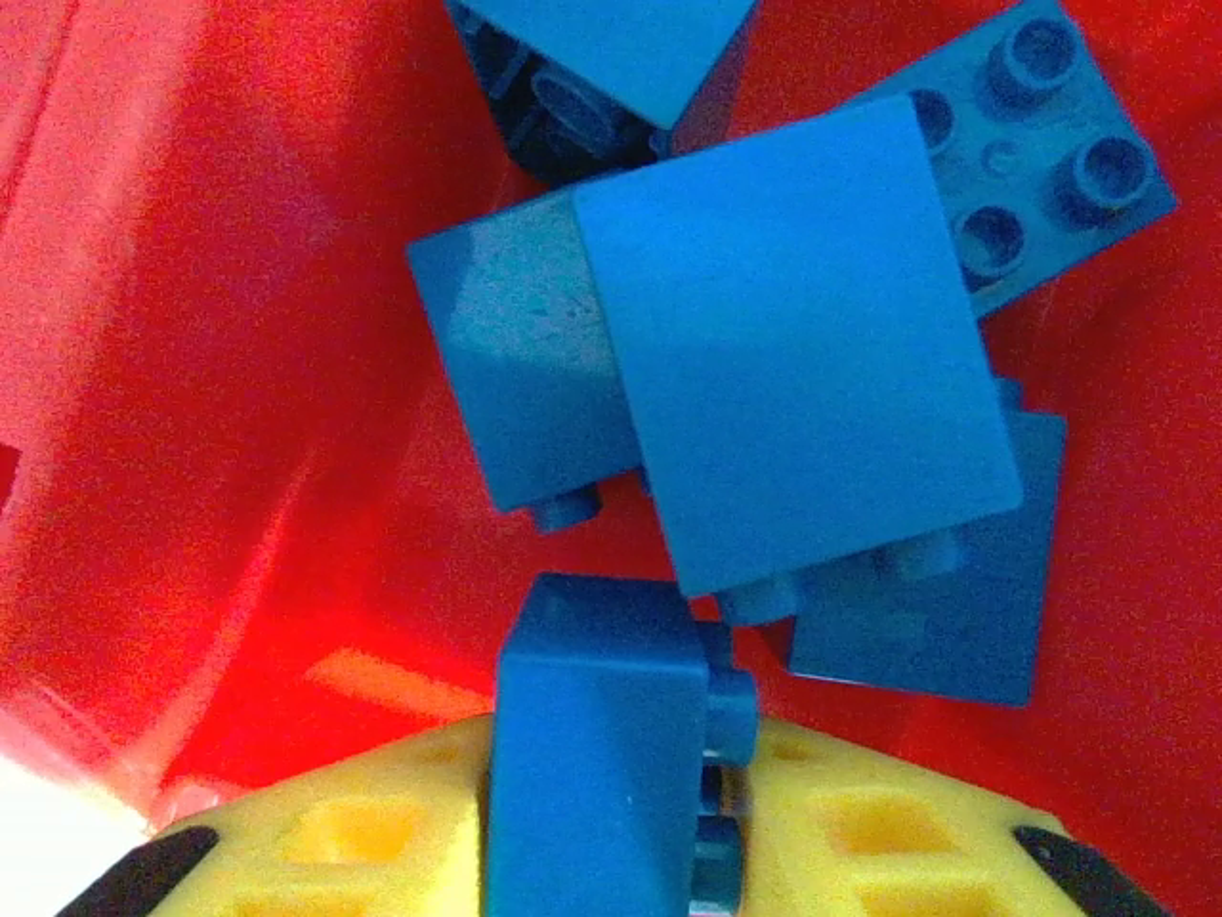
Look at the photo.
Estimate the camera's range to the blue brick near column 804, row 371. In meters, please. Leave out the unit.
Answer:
0.066
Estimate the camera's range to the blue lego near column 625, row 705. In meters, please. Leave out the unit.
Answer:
0.068
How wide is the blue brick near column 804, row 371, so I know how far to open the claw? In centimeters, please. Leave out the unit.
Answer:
3.1
